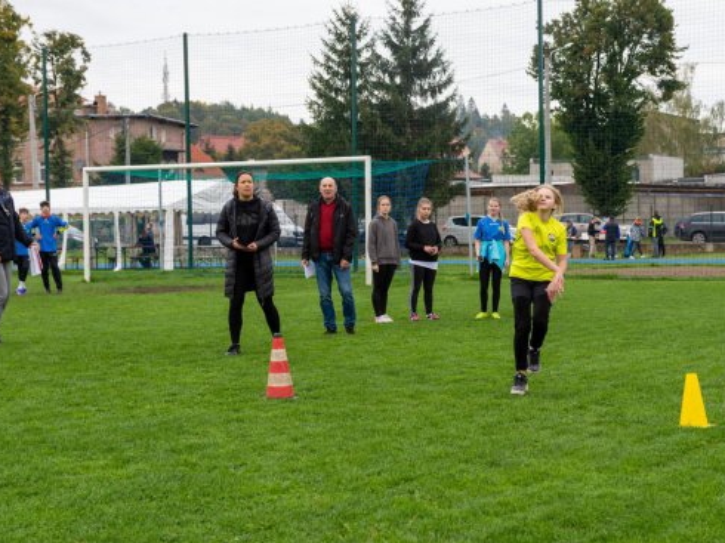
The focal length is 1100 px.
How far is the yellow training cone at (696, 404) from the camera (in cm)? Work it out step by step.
Edge pixels: (694, 372), (694, 427)
Real size: about 35.6 cm
Size in pixels = 427 - 372 = 55 px
Depth = focal length * real size / size in pixels = 1100 * 35.6 / 55 = 712.0 cm
